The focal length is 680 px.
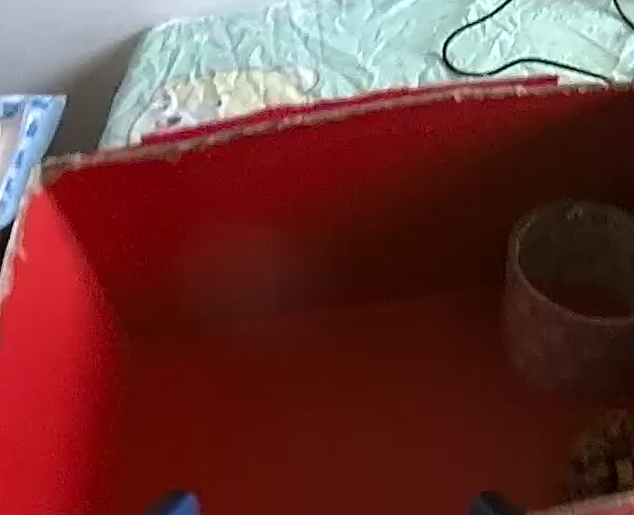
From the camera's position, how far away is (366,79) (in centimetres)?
53.9

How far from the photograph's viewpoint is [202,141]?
0.287 m

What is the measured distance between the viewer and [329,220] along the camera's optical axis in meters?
0.326

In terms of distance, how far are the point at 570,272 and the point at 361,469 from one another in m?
0.153

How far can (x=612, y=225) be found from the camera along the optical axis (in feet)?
1.061

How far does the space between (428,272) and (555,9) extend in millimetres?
377

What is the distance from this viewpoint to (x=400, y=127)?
29.1 centimetres

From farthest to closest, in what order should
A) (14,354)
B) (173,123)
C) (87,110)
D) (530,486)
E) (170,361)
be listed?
(87,110) → (173,123) → (170,361) → (530,486) → (14,354)

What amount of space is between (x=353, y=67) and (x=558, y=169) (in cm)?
27.9

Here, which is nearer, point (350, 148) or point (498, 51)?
point (350, 148)

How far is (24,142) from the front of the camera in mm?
577

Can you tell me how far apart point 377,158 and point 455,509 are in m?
0.160

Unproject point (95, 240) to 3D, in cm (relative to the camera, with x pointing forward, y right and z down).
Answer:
(32.1, -10.7, -1.0)

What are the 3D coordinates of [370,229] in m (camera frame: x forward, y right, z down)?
(0.331, 0.026, -0.014)

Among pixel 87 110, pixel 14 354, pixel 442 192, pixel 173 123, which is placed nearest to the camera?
pixel 14 354

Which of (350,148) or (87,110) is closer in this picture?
(350,148)

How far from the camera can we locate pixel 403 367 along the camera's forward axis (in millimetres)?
338

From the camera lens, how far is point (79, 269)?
1.048 ft

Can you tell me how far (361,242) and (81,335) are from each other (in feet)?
0.468

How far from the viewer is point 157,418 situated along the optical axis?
1.116 feet

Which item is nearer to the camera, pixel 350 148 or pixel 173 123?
pixel 350 148

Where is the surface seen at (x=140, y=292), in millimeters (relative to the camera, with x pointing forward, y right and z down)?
(350, -92, 17)

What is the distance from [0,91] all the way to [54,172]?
0.504m
